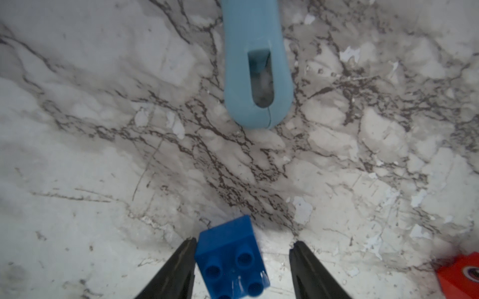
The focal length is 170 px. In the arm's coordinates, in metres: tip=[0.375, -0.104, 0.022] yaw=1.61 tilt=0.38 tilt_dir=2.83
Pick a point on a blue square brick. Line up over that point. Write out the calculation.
Blue square brick: at (230, 258)
Going straight down, the gripper lands at: (241, 247)
Offset right in the image ≈ -0.008 m
Offset up in the image ≈ 0.003 m
Image right, in the arm's axes = (cos(yaw), sin(yaw)) = (cos(1.61), sin(1.61)) = (-0.039, 0.999)
Image up, in the arm's axes = (-sin(yaw), cos(yaw)) = (-0.999, -0.039)
Move = offset right · image right + offset up · image up = -0.008 · (-0.039, 0.999) + 0.003 · (-0.999, -0.039) = (-0.003, -0.008) m
New position = tip + move = (0.375, -0.104) + (-0.003, -0.008) = (0.372, -0.112) m
Distance to move = √((-0.003)² + (-0.008)²) = 0.009 m
Lined up before moving (within 0.02 m)? 0.009 < 0.02, so yes
